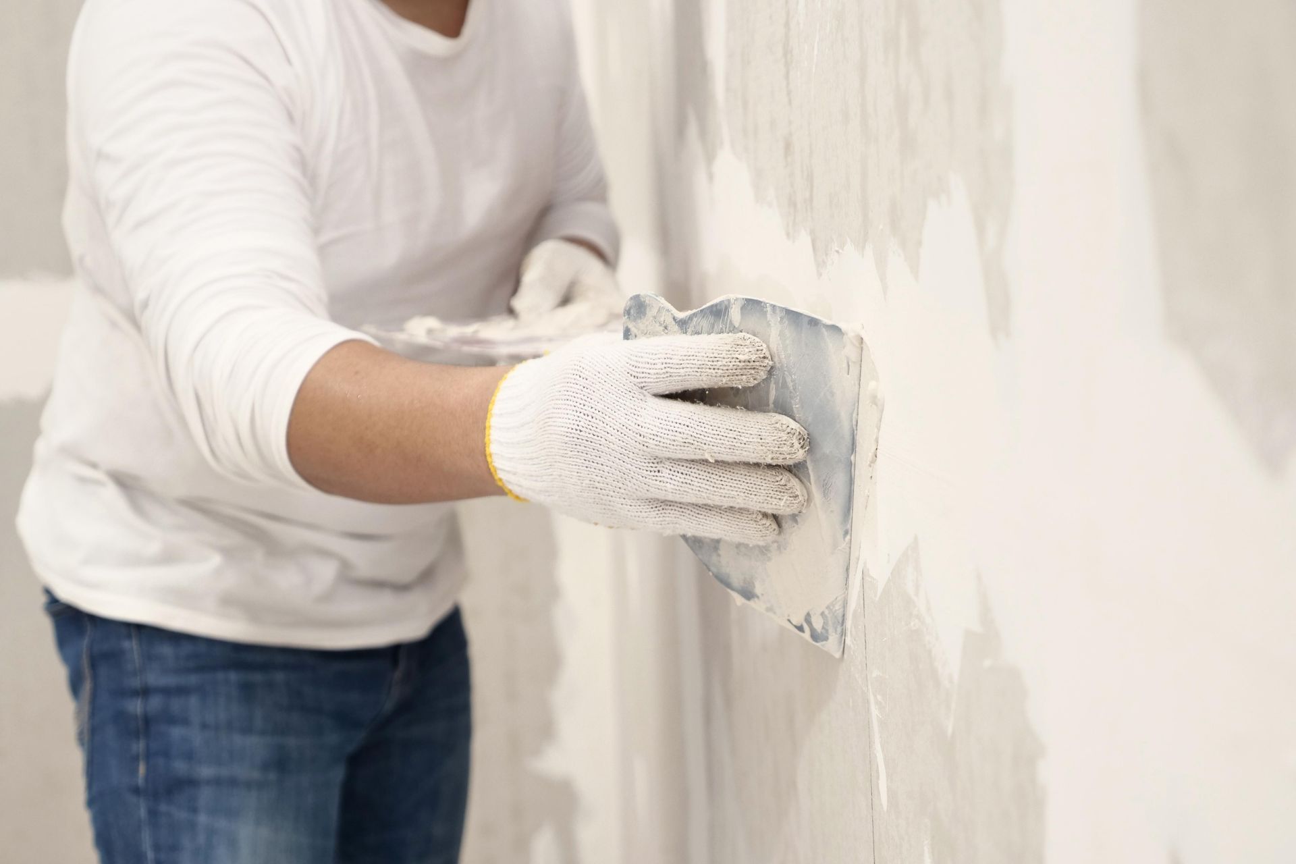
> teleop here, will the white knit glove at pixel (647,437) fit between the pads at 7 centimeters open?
No
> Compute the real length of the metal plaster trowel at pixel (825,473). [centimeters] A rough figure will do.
20 centimeters
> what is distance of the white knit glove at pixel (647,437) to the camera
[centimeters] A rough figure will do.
82 centimeters
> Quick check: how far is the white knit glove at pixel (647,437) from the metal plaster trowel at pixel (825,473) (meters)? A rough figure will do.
0.10 meters
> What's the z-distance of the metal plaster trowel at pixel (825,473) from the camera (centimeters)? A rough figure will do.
81 centimeters
